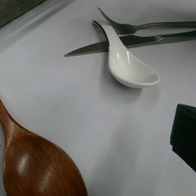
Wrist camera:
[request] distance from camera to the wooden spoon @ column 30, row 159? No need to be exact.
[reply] ~11 centimeters.
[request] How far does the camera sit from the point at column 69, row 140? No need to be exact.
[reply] ~13 centimeters.
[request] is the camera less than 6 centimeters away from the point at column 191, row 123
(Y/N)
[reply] N.
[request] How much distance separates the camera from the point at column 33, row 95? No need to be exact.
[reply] ~15 centimeters.
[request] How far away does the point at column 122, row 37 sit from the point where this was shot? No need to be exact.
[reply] ~23 centimeters.
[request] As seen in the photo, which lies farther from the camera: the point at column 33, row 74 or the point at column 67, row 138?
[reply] The point at column 33, row 74.
